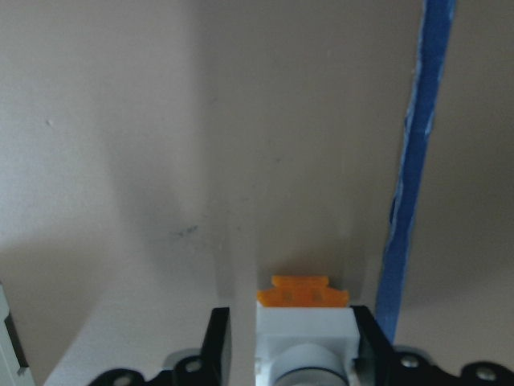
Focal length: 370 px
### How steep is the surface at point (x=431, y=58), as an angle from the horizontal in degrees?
0°

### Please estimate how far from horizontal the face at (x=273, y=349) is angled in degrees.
11°

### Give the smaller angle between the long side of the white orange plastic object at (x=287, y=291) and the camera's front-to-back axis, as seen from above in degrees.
79°

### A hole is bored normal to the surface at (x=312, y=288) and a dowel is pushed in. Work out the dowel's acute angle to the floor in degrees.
4°

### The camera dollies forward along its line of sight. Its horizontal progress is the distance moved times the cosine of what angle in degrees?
65°

